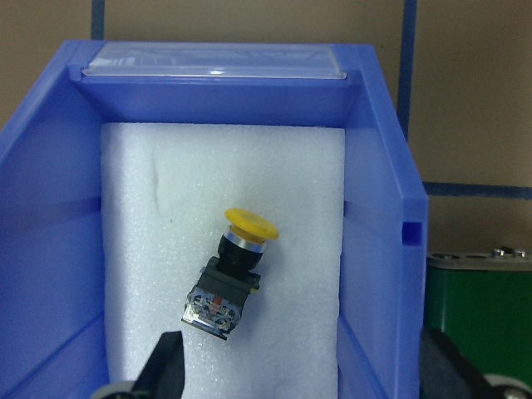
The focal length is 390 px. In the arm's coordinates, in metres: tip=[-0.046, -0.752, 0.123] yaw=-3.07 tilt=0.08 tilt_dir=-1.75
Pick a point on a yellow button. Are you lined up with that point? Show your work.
Yellow button: pixel (248, 222)
Going straight down, the gripper lands at: (284, 277)
Gap right in the picture ≈ -0.023 m
Gap up in the picture ≈ 0.042 m
Picture right, in the arm's axes = (cos(yaw), sin(yaw)) = (cos(-3.07), sin(-3.07)) = (-0.997, -0.072)
Picture up, in the arm's axes = (-sin(yaw), cos(yaw)) = (0.072, -0.997)
Move = gap right · picture right + gap up · picture up = -0.023 · (-0.997, -0.072) + 0.042 · (0.072, -0.997) = (0.026, -0.040) m
Target = tip + move = (-0.046, -0.752) + (0.026, -0.040) = (-0.020, -0.792) m
Length of the move = √(0.026² + (-0.040)²) = 0.048 m
Lined up (within 0.02 m)? 0.048 ≥ 0.02, so no
